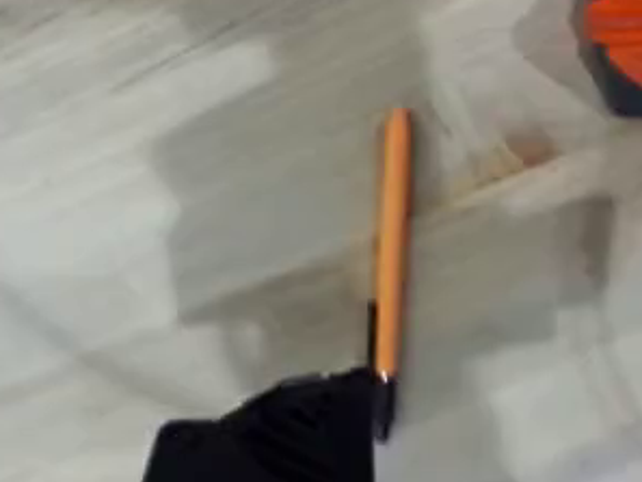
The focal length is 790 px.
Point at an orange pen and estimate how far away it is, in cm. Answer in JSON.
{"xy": [396, 161], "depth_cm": 32.4}
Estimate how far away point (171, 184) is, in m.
0.319
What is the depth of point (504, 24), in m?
0.322
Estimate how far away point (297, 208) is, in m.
0.331
